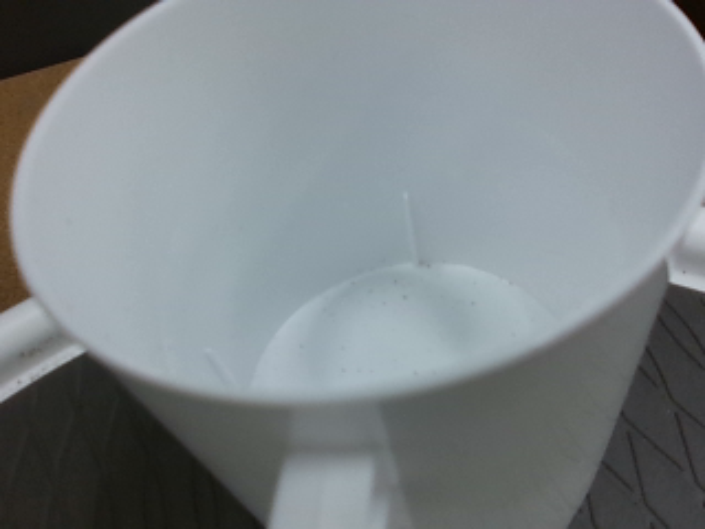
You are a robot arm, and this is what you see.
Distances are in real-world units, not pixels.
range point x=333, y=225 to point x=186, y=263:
3 cm
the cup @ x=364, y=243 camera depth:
13 cm
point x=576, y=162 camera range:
9 cm
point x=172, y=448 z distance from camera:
13 cm
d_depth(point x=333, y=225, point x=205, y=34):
3 cm
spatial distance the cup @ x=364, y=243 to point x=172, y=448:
5 cm
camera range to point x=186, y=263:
10 cm
